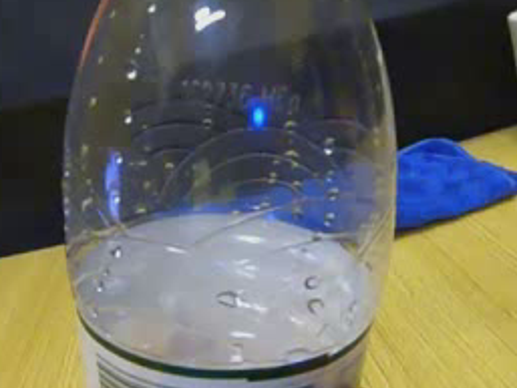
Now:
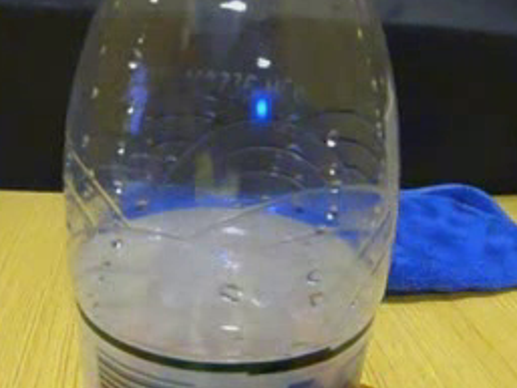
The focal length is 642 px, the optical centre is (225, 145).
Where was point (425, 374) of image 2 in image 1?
[408, 284]
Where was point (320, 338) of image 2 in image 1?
moved
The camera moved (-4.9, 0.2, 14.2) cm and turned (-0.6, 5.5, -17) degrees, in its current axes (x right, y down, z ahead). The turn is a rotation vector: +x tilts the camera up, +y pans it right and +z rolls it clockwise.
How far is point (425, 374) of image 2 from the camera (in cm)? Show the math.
Match in image 1: (408, 284)
Lens distortion: too large to triangulate
Estimated depth ≈ 28.8 cm
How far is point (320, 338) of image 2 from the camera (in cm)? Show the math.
Match in image 1: it moved, so can't triangulate
Estimated depth ≈ 9.8 cm
